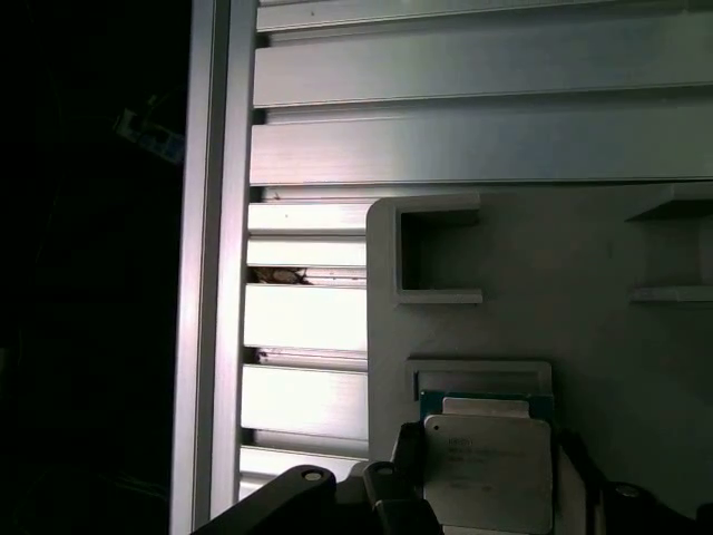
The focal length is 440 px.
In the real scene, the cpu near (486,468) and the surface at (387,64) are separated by 17.6 cm, point to point.
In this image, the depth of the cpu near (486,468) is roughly 12.7 cm.
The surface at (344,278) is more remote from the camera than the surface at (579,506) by 10.3 cm.
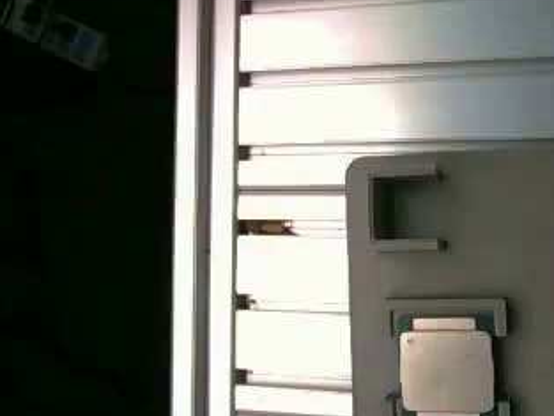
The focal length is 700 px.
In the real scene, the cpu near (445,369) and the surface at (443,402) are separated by 1.5 cm, point to point.
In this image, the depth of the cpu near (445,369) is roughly 31.6 cm.
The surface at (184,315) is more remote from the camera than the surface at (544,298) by 5.3 cm.
